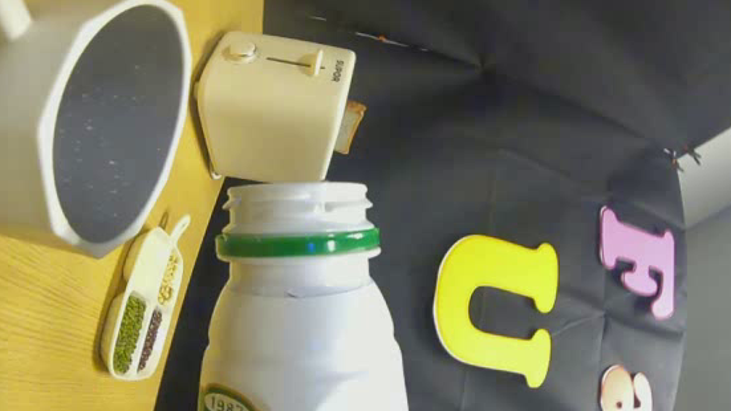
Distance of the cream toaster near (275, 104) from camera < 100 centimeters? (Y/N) Y.
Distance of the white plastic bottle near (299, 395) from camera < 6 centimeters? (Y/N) N.
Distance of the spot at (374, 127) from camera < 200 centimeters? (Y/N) Y.
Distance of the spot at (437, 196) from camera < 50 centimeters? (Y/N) N.
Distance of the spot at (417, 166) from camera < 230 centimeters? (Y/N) Y.
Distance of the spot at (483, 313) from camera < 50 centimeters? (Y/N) N.
